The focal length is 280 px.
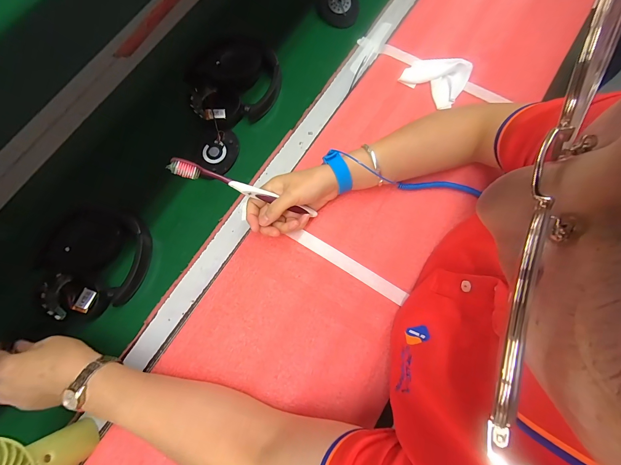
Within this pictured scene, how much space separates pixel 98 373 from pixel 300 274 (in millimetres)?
253

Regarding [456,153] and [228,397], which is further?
[456,153]

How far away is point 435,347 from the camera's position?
25.6cm

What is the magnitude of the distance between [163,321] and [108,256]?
0.124 metres

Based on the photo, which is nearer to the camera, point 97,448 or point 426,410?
point 426,410

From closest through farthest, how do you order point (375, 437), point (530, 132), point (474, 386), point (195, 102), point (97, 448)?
point (474, 386), point (375, 437), point (530, 132), point (97, 448), point (195, 102)

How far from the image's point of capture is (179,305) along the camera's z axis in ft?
1.266

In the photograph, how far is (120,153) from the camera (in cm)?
72.7

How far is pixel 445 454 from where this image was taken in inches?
7.33

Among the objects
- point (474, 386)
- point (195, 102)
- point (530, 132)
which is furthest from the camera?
point (195, 102)

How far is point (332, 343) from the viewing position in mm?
360

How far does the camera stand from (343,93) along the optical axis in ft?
1.510

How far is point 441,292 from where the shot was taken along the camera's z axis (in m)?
0.306

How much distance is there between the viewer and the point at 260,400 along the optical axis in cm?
34.4

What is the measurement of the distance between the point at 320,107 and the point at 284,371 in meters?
0.396

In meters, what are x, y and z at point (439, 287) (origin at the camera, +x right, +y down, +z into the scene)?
(0.146, 0.062, 0.314)

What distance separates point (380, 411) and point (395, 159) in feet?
1.054

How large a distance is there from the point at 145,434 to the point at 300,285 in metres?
0.231

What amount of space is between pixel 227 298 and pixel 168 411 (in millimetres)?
134

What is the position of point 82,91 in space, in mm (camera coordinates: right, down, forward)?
(-389, -242, 473)

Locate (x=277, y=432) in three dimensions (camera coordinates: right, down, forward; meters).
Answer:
(-0.035, 0.214, 0.295)

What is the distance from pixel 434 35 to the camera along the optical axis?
467 millimetres

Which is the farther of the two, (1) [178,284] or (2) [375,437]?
(1) [178,284]
